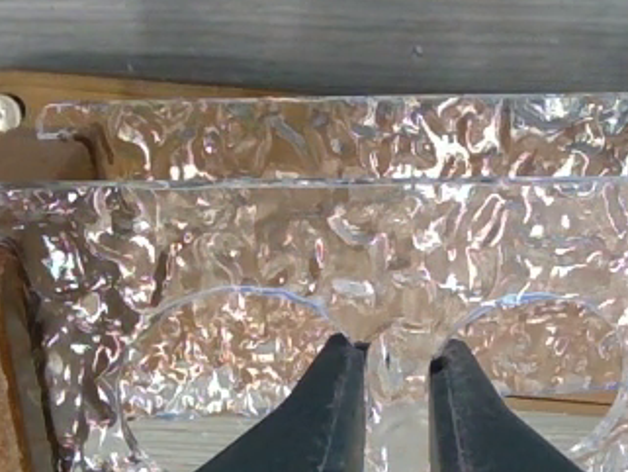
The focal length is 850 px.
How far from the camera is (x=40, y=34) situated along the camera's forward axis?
0.293 m

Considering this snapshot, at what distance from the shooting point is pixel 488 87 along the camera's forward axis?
280mm

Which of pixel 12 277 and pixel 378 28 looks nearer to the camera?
pixel 12 277

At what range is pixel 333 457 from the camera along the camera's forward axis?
9.2 centimetres

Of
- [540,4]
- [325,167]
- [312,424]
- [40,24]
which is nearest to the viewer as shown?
[312,424]

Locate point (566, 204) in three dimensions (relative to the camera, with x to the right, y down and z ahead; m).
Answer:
(0.039, -0.005, 0.127)

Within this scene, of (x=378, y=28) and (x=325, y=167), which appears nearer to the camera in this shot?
(x=325, y=167)

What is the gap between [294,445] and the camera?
0.313ft

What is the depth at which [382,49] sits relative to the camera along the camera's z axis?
0.921 ft

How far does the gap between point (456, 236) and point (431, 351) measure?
2.0cm

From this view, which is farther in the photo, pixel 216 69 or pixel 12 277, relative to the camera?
pixel 216 69

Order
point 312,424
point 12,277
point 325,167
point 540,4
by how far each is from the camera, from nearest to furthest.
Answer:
point 312,424 → point 12,277 → point 325,167 → point 540,4

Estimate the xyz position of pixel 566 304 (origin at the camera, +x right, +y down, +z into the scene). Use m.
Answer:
(0.043, 0.012, 0.139)

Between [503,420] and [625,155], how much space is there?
4.40 inches

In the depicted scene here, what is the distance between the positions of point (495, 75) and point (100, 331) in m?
0.183

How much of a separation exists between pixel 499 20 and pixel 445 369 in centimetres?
17.9

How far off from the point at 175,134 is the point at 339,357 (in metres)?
0.083

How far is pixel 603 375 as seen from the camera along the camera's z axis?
0.469ft

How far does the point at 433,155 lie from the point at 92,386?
0.093 meters

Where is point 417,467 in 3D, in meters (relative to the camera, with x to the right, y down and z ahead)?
(0.018, 0.040, 0.144)

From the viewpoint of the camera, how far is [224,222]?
0.132 meters

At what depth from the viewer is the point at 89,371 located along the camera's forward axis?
0.453ft

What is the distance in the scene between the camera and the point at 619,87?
27.4cm
